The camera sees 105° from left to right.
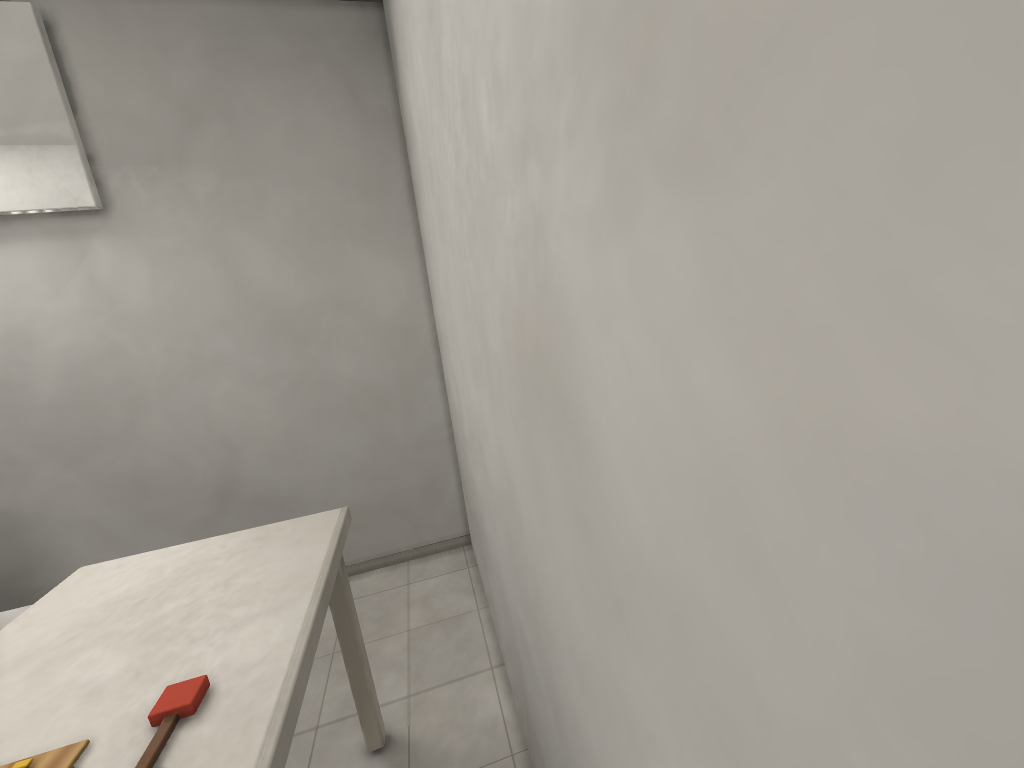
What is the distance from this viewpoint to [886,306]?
10.6 centimetres

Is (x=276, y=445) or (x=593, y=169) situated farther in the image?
(x=276, y=445)

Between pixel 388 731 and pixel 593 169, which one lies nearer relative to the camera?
pixel 593 169

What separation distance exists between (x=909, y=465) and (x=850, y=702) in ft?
0.30

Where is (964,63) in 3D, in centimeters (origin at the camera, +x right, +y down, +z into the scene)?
(9.6, -6.8, 8.4)

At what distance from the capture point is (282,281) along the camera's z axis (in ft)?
5.80

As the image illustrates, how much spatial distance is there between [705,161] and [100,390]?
7.765 feet

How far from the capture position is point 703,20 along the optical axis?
146mm

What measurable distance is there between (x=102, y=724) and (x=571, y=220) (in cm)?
94.3

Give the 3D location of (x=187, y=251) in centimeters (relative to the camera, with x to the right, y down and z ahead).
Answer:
(-136.4, -55.7, 166.1)

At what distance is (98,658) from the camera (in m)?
0.71

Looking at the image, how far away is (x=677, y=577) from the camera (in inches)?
8.96

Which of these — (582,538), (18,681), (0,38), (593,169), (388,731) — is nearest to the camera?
(593,169)

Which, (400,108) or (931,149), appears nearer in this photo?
(931,149)

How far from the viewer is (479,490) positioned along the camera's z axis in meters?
1.27

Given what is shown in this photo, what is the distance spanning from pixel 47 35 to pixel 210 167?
0.60 meters

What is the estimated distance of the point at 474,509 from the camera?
5.265 feet

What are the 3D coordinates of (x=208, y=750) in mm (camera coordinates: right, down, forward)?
(-404, 488, 527)

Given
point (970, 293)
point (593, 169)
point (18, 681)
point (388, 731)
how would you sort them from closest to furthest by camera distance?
point (970, 293)
point (593, 169)
point (18, 681)
point (388, 731)

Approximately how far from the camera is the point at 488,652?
60.01 inches

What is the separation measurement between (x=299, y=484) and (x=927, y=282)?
87.82 inches

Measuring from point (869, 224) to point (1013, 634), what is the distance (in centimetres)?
10.4

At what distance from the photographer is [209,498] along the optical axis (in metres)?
1.85
